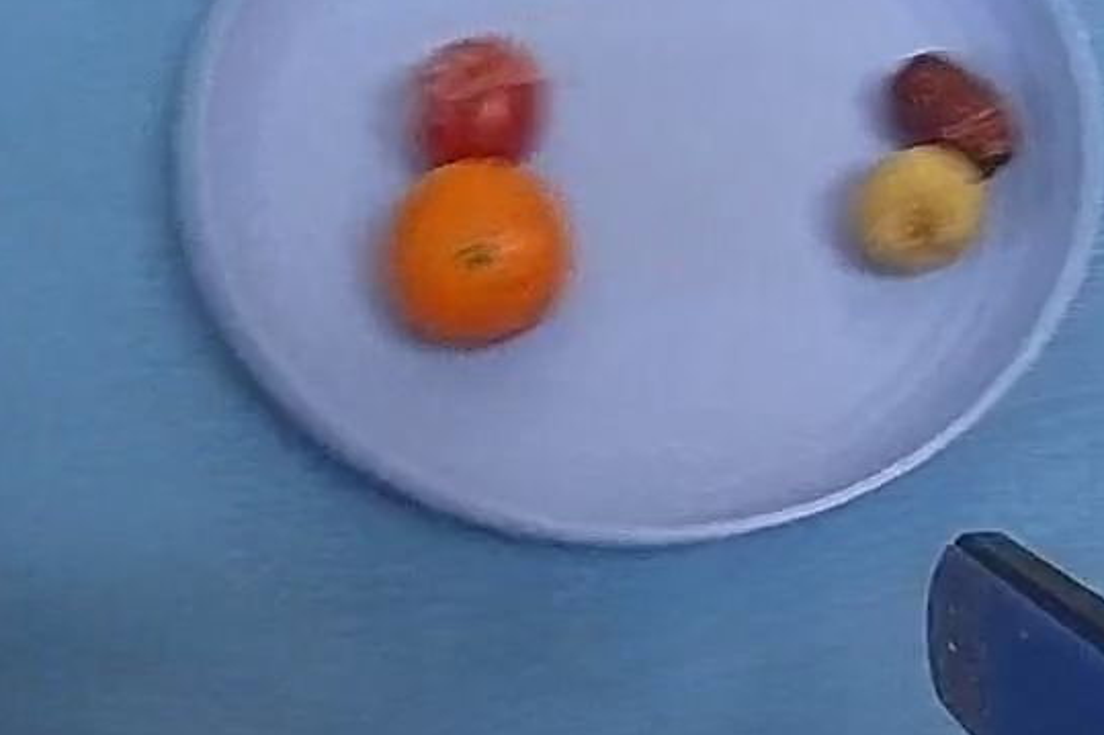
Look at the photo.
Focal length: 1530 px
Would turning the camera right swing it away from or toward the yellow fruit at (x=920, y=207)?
toward
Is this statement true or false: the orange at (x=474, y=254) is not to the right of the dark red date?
true
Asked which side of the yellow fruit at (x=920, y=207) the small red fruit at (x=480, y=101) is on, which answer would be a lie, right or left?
right
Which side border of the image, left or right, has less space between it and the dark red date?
right
